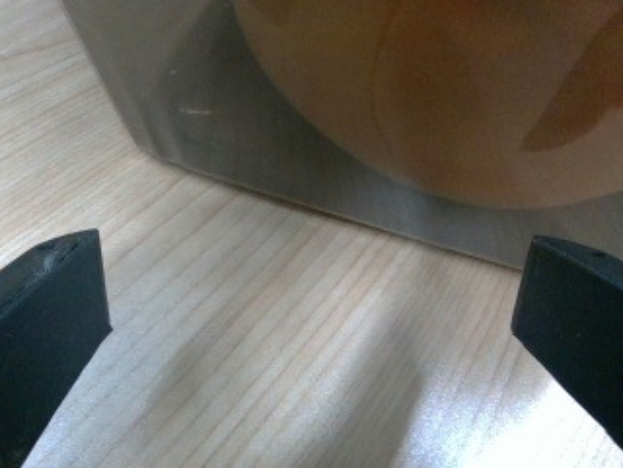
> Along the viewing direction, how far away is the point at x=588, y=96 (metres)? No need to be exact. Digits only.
0.07
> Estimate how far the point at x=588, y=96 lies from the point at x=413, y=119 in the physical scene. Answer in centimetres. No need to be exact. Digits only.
3
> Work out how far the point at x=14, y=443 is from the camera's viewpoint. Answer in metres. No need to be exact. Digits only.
0.06
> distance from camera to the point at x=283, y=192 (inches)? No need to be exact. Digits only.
6
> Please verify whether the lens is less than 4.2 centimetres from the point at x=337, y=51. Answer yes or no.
No.
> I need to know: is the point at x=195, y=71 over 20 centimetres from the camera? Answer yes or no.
No.
